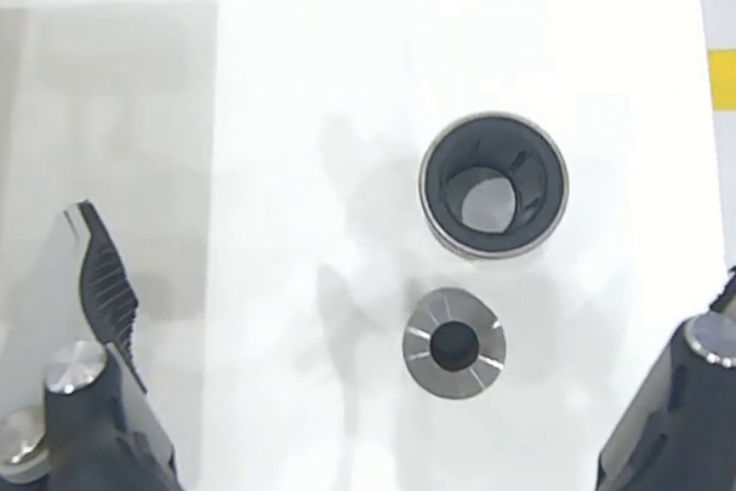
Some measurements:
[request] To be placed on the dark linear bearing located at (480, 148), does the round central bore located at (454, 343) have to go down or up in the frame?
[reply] Up
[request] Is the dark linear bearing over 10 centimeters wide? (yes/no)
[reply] No
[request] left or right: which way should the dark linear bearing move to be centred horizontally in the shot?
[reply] Left
